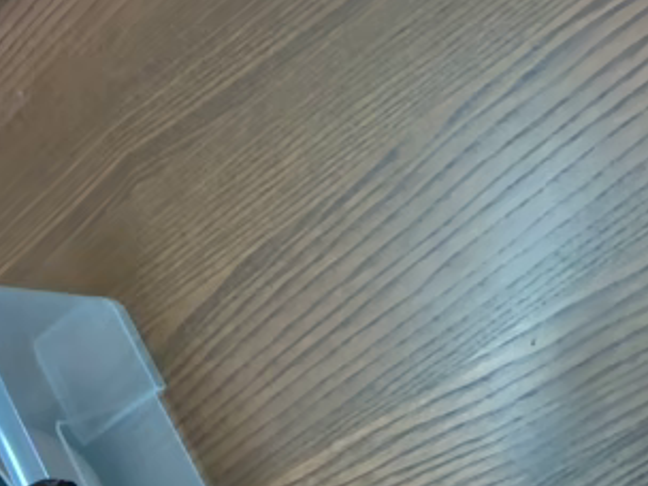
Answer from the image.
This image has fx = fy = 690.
Which object lies further away from the lens, point (276, 371) or point (585, 197)? Answer: point (276, 371)
Give me the direct distance from point (188, 284) to point (406, 282). (in centimeters) Answer: 13.9
Give the 3D distance separating point (263, 320) and point (487, 378). (in centimeters) Answer: 13.6
How far apart, point to point, are point (585, 197) and point (276, 371) (centimeters)? Answer: 20.0
What is the depth value of point (263, 320) (centimeters)? Answer: 41.3
